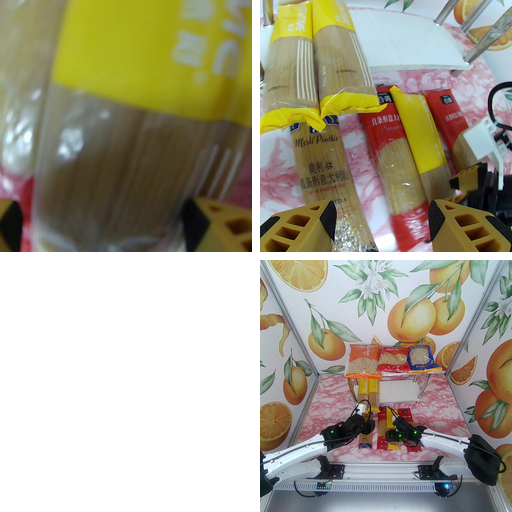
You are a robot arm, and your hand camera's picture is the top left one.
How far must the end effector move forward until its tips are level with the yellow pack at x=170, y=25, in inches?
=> 0.7 in.
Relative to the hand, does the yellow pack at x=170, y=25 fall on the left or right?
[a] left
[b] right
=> [b]
